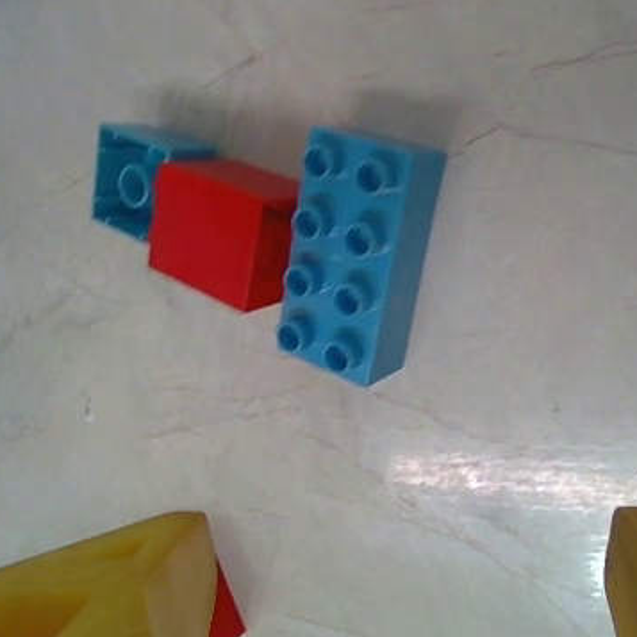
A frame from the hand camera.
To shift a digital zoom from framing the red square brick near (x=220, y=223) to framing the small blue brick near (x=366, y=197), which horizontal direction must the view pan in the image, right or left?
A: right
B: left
A
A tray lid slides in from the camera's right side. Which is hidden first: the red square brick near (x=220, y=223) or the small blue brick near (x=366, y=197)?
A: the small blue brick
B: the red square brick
A
